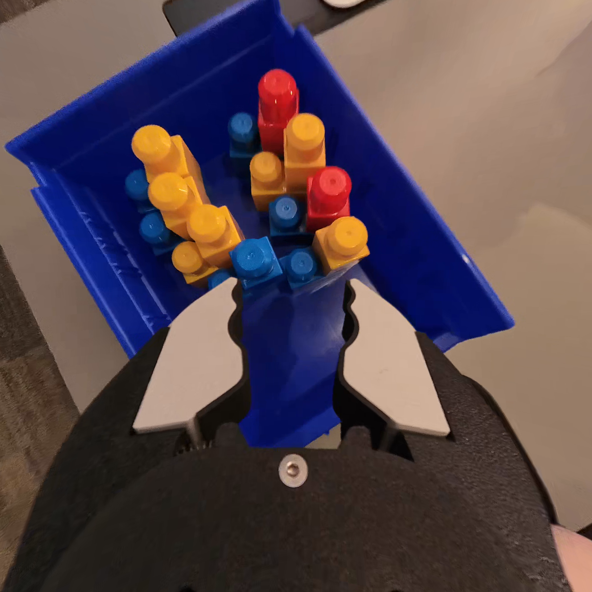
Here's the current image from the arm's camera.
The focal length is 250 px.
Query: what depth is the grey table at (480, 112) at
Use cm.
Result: 27.0 cm
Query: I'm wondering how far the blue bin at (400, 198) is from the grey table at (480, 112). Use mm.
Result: 206 mm
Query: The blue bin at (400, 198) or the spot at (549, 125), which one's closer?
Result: the blue bin at (400, 198)
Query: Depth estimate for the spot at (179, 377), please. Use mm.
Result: 72 mm
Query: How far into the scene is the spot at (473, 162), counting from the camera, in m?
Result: 0.266 m
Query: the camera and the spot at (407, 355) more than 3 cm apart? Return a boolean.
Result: true
